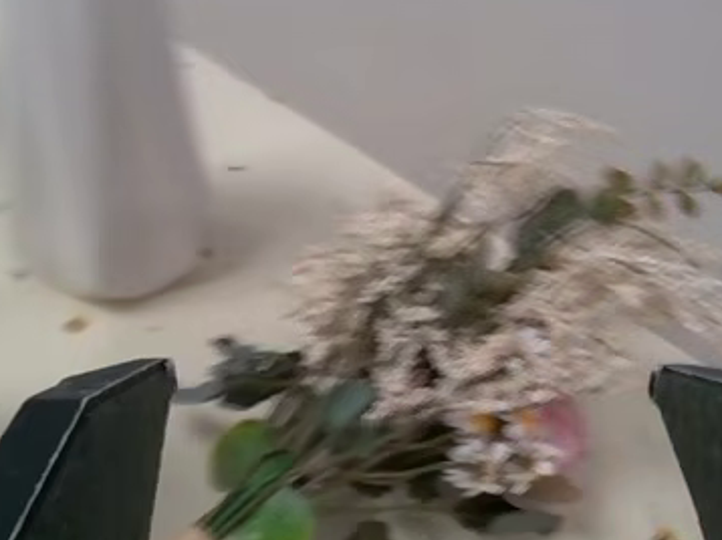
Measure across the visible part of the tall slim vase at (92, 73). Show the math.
Physical span ~ 5.7 cm
Edges: (3, 85), (174, 64)
Apparent span = sqrt((174 - 3)**2 + (85 - 64)**2) = 172 px
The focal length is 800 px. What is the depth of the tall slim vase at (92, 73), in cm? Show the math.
Depth = focal length * physical span / apparent span = 800 * 5.7 / 172 = 26.5 cm
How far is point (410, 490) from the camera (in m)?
0.249
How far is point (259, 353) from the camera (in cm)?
24.4
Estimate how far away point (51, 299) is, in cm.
30.5
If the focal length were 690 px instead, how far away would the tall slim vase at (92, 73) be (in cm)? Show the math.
Depth = focal length * physical span / apparent span = 690 * 5.7 / 172 = 22.9 cm
